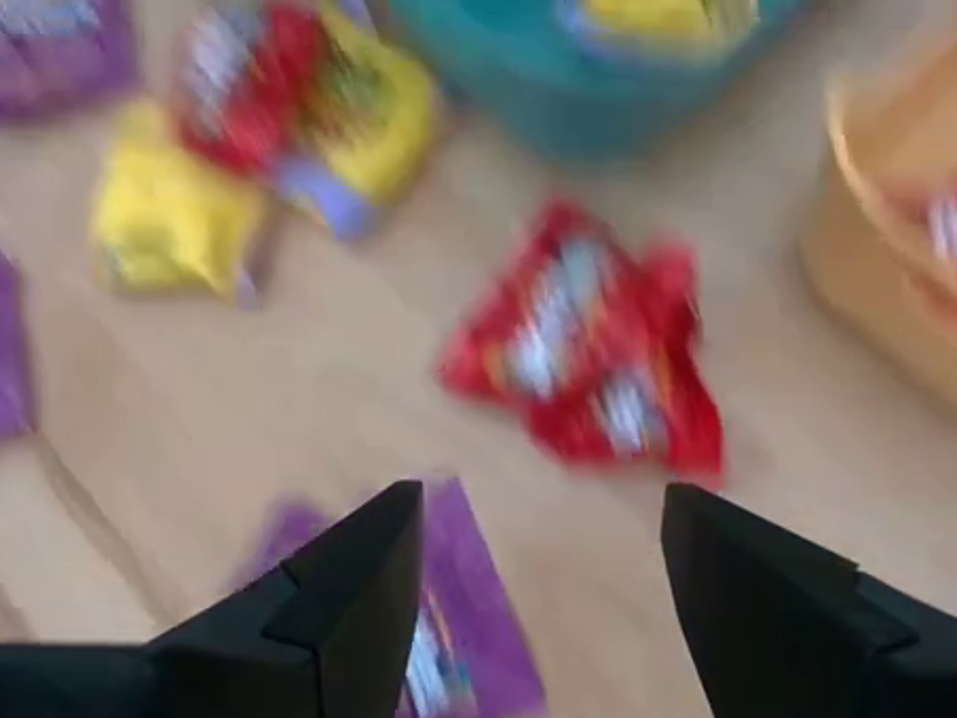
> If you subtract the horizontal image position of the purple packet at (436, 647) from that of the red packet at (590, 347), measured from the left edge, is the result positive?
Yes.
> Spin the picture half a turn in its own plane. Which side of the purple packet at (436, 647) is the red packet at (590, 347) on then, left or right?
Left.
